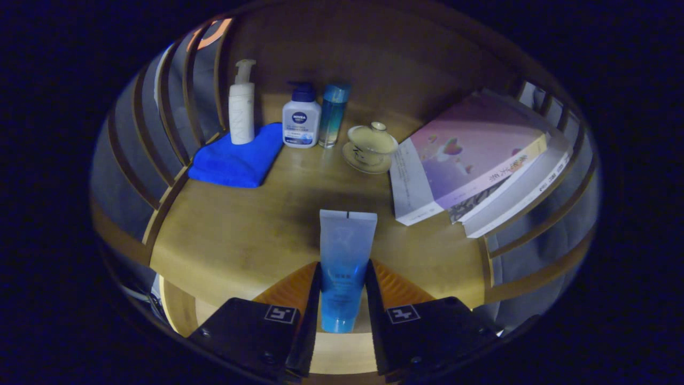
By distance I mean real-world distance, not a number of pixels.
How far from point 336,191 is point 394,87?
0.686 feet

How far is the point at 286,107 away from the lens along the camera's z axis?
0.689 feet

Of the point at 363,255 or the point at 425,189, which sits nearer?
the point at 363,255

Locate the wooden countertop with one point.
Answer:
(235, 235)

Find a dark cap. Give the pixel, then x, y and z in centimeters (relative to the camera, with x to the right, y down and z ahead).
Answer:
[303,93], at (-6.0, -16.3, 19.3)

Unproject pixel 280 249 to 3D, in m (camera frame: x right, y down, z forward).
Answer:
(-0.074, 0.070, 0.174)

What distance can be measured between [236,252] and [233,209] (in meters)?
0.066

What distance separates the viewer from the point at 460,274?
0.615 feet

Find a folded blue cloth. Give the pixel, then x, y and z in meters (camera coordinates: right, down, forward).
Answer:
(238, 158), at (-0.165, -0.065, 0.218)

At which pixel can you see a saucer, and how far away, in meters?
(379,168), 0.264 meters

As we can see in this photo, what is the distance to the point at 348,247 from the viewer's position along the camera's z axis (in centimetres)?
12.5

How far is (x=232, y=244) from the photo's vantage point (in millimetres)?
160

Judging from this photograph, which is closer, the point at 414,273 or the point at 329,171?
the point at 414,273

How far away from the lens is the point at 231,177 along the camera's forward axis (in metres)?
0.204

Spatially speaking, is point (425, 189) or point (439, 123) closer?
point (425, 189)

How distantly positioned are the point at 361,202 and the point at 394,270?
114mm

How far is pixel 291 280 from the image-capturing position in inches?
4.03

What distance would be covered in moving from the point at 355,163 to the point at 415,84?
0.606ft

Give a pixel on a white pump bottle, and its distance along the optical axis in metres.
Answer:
[241,107], 0.199 metres

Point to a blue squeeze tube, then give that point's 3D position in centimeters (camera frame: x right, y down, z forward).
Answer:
[344,251], at (-0.1, 4.9, 12.4)

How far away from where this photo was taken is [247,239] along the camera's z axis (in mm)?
170

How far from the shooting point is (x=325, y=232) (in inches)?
4.90

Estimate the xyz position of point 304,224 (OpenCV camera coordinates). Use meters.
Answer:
(-0.051, 0.040, 0.202)
